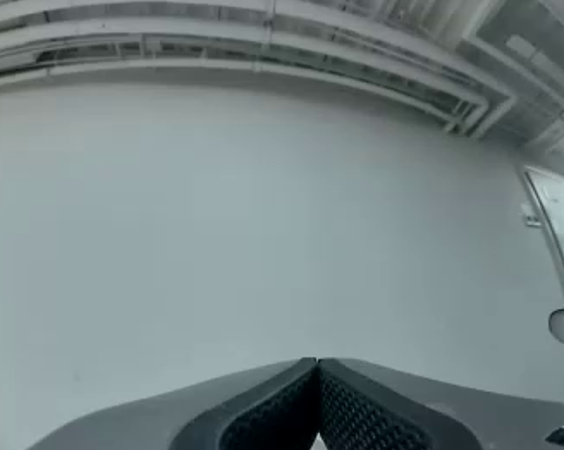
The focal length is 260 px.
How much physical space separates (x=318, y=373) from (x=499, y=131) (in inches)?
117.40

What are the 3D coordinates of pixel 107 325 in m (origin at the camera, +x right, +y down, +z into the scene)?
(-0.601, 0.337, 0.774)

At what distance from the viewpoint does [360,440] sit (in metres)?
0.072

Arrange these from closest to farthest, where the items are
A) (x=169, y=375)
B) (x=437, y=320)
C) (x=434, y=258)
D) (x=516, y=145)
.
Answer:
(x=169, y=375)
(x=437, y=320)
(x=434, y=258)
(x=516, y=145)

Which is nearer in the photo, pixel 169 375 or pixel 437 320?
pixel 169 375

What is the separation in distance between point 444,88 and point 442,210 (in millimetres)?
865

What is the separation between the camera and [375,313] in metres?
0.966

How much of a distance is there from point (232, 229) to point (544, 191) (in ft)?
9.157

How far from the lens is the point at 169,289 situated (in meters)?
0.874

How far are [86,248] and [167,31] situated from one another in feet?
3.639

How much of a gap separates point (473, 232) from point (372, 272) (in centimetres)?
79.6

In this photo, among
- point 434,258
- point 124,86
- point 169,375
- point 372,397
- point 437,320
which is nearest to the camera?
point 372,397

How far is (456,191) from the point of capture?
1.435 metres

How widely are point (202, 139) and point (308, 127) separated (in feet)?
1.906

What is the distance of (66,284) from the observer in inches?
31.49

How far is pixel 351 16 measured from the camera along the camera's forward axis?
1.100 meters

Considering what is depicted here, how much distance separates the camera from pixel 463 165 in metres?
1.592

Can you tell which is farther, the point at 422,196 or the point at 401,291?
the point at 422,196

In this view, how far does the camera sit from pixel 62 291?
30.99 inches

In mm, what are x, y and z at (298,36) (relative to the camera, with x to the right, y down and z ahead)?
(72, -995, 1204)

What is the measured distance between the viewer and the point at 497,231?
53.55 inches

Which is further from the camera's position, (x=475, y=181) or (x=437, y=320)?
(x=475, y=181)

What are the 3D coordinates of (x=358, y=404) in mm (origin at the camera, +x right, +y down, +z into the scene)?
(25, 62, 76)
